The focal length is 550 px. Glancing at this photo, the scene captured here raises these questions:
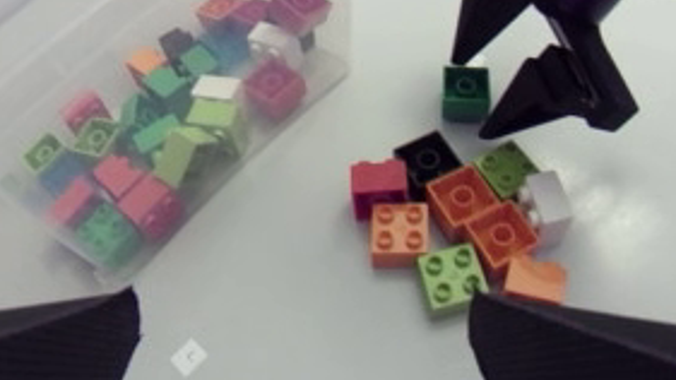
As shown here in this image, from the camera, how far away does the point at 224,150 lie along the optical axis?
32.8cm

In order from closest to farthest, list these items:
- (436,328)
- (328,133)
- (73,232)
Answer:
(73,232)
(436,328)
(328,133)

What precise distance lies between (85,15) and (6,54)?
184 millimetres

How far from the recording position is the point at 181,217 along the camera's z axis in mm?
331

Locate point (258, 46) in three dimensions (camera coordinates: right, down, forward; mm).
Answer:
(-44, -79, 292)

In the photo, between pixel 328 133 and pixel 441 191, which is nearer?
pixel 441 191

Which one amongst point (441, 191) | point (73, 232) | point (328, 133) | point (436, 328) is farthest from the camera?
point (328, 133)

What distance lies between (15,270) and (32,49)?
0.515 feet

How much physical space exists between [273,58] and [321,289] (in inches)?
5.38

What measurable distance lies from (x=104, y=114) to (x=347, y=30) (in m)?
0.187

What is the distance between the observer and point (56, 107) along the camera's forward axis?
20.3 cm

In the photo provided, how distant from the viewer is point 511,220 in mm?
297

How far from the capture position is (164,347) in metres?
0.295

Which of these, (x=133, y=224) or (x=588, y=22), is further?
(x=133, y=224)

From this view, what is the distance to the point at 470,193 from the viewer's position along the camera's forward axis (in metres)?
0.304

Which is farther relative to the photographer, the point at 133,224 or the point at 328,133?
the point at 328,133

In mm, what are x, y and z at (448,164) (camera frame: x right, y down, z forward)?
(67, -15, 326)

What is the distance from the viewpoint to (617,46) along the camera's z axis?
0.383 m

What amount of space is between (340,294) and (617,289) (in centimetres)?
16.1

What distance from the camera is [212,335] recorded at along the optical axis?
0.974ft

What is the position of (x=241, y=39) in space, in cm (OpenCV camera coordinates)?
(-5.1, -8.0, 27.8)

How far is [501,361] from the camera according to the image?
3.63 inches

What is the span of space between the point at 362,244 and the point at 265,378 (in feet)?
0.314
